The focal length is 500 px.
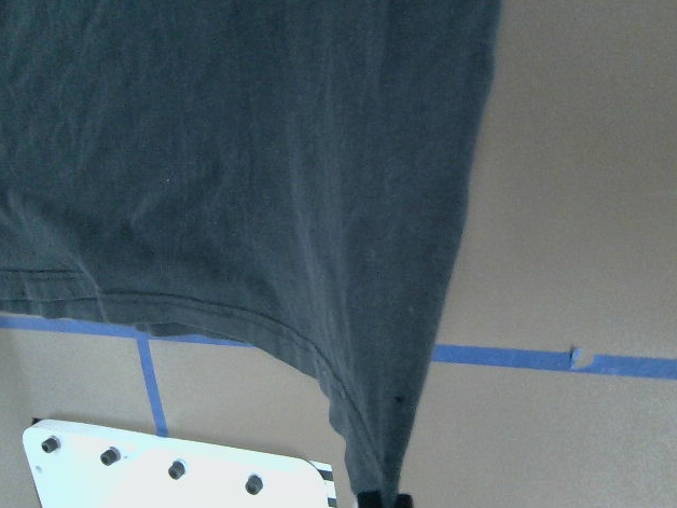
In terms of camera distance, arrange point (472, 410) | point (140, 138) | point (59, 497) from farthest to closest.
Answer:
point (59, 497)
point (140, 138)
point (472, 410)

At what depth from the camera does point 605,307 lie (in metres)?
0.226

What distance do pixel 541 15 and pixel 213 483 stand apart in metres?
0.327

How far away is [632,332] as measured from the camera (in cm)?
22.5

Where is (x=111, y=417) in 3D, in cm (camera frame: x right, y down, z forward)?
(-16.8, 12.1, 36.9)

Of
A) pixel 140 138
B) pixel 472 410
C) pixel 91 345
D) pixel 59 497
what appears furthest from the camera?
pixel 59 497

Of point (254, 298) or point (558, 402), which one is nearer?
point (558, 402)

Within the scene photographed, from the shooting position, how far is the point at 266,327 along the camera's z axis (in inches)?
11.44

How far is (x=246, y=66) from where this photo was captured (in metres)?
0.255

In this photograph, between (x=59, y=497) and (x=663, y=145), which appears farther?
(x=59, y=497)

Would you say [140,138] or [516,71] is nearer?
[516,71]

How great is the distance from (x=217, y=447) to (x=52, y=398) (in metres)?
0.152

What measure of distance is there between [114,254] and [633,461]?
0.306 m

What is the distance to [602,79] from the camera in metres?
0.203

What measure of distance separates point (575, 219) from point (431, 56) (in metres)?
0.097

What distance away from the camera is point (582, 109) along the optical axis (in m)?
0.209

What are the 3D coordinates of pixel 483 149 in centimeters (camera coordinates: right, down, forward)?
(6.6, -4.8, 22.7)

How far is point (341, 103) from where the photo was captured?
0.786ft

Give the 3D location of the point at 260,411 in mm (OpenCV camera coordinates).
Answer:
(-49, 100, 316)

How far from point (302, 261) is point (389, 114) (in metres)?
0.089

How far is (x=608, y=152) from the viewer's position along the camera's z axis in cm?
21.0

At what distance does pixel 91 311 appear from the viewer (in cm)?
33.7

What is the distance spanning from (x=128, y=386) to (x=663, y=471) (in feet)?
1.069
